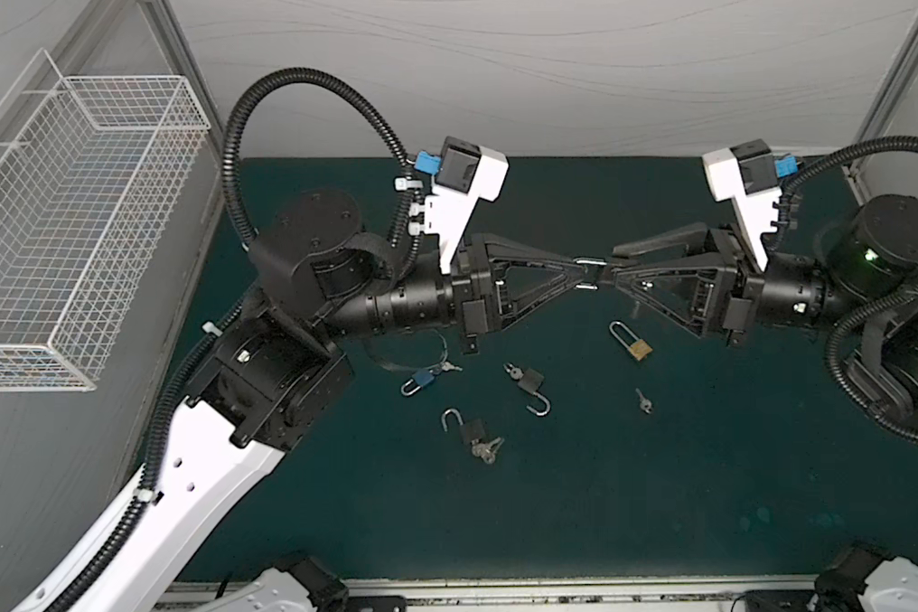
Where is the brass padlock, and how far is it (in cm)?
(636, 345), 98.0 cm
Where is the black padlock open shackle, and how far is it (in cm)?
(531, 380), 94.8 cm
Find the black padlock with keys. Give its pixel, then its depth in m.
(474, 431), 0.898 m
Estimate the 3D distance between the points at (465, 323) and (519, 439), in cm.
49.5
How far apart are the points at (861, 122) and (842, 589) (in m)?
0.85
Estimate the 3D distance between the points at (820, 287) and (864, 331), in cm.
4.4
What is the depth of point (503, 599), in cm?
78.3
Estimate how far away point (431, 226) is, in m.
0.49
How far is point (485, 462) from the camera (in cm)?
87.8
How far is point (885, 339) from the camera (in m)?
0.49
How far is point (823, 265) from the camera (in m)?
0.49
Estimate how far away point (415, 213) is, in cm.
47.0
